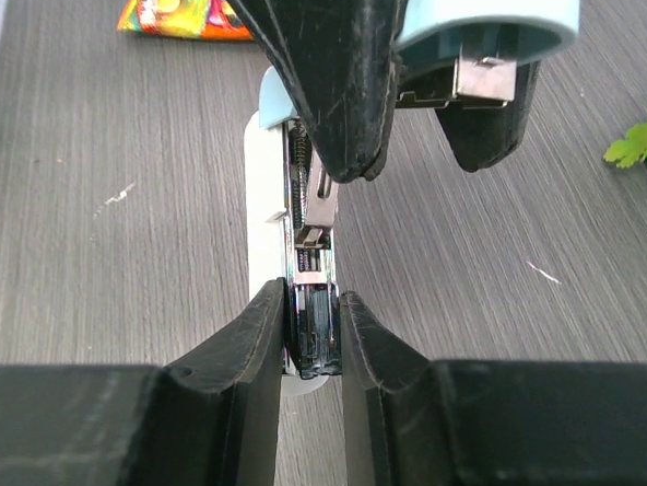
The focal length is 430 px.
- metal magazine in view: Yes.
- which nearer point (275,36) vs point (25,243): point (275,36)
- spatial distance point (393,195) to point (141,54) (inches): 9.6
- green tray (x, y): Can't see any green tray.
